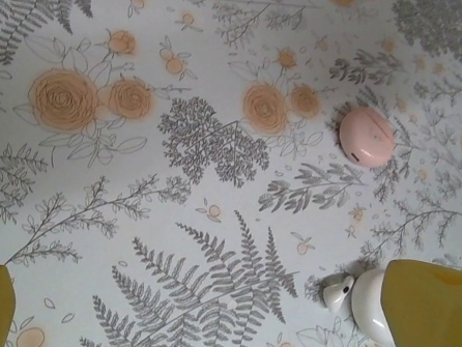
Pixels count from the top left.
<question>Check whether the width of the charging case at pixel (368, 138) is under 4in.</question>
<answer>Yes.</answer>
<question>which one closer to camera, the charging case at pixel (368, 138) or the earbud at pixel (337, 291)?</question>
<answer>The earbud sits closer.</answer>
